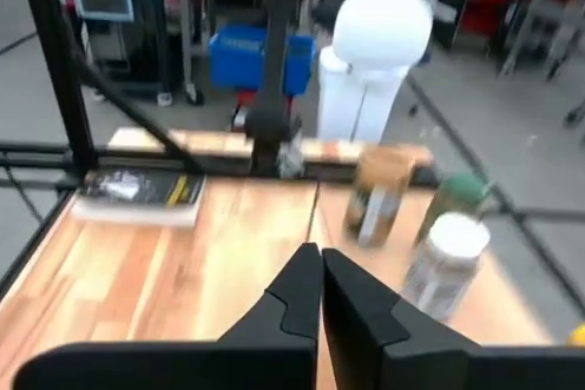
[request] Where is the green-lidded jar seen at (462,192) left-right relative to the gripper fingers, and how far?
[A] 0.168 m to the right
[B] 0.168 m to the left
[reply] [A] 0.168 m to the right
[request] sideways and vertical correction to aim the gripper at the white-lidded jar seen at (444,269)?
[A] 0.125 m to the right, 0.116 m up
[B] 0.125 m to the left, 0.116 m up
[C] 0.125 m to the left, 0.116 m down
[D] 0.125 m to the right, 0.116 m down
[reply] [D] 0.125 m to the right, 0.116 m down
[request] Determine how far the end effector tips are from the white lid seen at (460,235).
[A] 0.254 m
[B] 0.118 m
[reply] [A] 0.254 m
[request] What distance is the green-lidded jar seen at (462,192) from the camera at?
[A] 0.385 m
[B] 0.783 m
[C] 1.116 m
[D] 0.549 m
[reply] [A] 0.385 m
[request] Find: distance between gripper tips and the tan-lidded jar seen at (383,165).
[A] 0.197 m
[B] 0.309 m
[reply] [B] 0.309 m
